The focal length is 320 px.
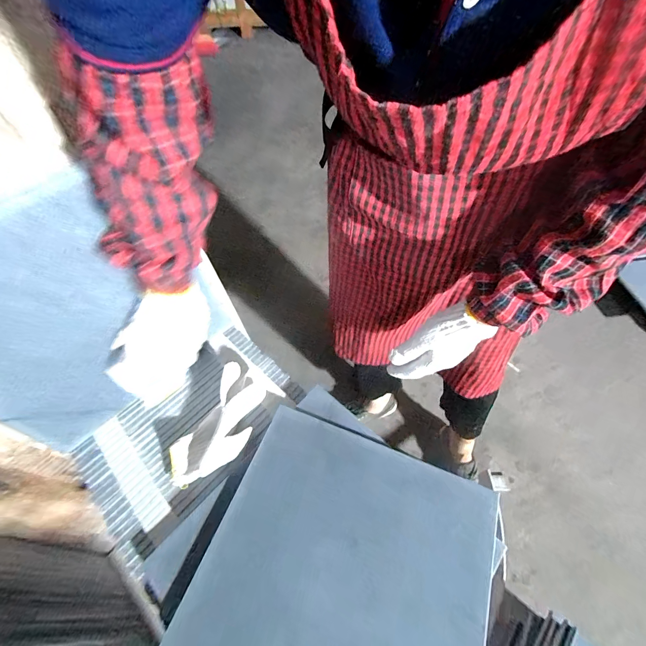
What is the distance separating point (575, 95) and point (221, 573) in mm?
511

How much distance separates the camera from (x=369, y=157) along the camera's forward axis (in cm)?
34.4

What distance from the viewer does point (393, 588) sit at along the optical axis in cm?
34.7

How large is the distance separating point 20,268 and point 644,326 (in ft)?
5.633

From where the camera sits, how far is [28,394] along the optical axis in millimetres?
392

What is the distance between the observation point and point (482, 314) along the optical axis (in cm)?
34.9

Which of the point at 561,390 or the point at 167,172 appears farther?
the point at 561,390

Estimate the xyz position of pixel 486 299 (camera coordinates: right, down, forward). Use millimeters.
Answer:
(167, -24, 326)

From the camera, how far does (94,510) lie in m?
0.578

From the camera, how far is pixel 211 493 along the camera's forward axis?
41.8 centimetres

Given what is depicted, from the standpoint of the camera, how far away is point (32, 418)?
40.5 cm

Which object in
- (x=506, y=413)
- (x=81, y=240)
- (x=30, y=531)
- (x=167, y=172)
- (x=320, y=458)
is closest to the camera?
(x=167, y=172)

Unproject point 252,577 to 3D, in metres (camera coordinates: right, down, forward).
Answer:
(-0.079, 0.287, 0.359)

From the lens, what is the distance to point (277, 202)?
6.156ft

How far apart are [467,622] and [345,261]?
0.453 m

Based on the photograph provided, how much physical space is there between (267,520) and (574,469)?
92.6 centimetres

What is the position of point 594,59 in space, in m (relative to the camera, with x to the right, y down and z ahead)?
(0.127, -0.124, 0.149)

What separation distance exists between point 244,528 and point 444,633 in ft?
0.775

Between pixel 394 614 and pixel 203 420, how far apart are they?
0.332m

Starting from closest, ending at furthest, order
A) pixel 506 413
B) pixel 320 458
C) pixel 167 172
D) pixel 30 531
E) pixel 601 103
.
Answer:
pixel 601 103 → pixel 167 172 → pixel 320 458 → pixel 30 531 → pixel 506 413

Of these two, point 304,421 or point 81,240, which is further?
point 304,421

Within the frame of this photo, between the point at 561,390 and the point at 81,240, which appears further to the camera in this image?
the point at 561,390

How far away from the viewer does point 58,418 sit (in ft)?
1.401
